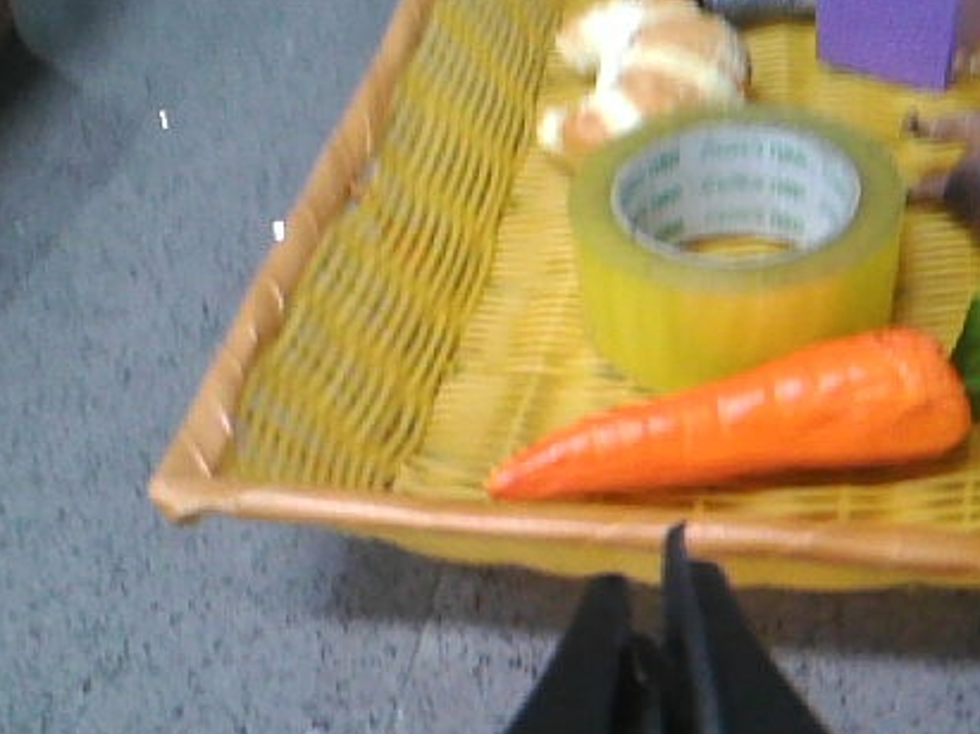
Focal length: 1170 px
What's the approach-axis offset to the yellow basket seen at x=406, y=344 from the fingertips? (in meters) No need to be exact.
0.26 meters.
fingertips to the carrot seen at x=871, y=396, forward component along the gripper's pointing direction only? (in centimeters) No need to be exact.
21 centimeters.
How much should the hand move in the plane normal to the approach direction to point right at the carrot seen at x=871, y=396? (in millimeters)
Right by 62 millimeters, down by 60 millimeters.
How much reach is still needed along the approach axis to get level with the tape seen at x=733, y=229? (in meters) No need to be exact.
0.33 meters.
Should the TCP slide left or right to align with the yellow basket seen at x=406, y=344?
Left.
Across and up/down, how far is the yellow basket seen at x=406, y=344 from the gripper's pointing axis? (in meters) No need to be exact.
Left by 0.08 meters, down by 0.06 meters.
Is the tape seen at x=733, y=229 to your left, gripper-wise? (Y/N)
N.
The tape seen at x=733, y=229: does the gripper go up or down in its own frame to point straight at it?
Down.
